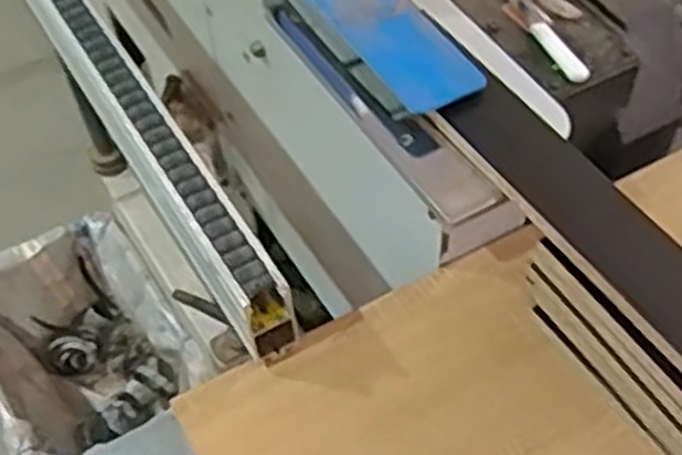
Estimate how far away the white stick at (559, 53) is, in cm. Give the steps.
Edge pixels: (532, 22), (585, 82)
True size ≈ 8.2 cm
Size in the image = √((585 - 532)² + (82 - 22)²) = 80 px
Focal length ≈ 880 px
Distance from the camera = focal length · true size / size in the image = 880 · 8.2 / 80 = 90.2 cm
